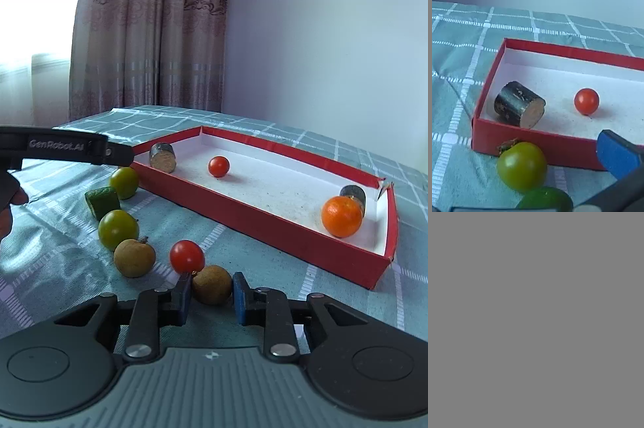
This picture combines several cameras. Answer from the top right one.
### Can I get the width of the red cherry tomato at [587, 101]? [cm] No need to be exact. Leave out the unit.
3

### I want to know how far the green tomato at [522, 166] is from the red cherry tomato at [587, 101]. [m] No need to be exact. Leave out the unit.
0.12

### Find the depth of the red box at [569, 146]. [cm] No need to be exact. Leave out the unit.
20

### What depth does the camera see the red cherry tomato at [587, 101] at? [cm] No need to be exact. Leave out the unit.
27

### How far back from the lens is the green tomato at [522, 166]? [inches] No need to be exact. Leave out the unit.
7

